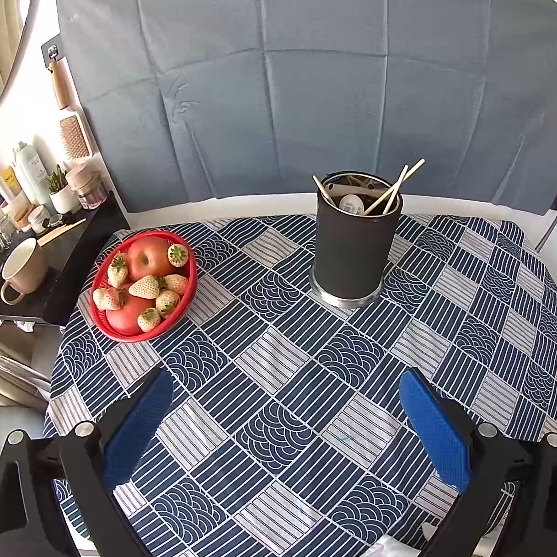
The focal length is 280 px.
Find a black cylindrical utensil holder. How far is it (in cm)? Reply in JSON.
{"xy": [352, 244], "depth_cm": 32.0}
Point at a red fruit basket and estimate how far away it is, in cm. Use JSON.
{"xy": [190, 269], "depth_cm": 37.9}
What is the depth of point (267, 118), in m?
0.43
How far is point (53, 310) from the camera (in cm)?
37.1
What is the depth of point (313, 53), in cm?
33.3
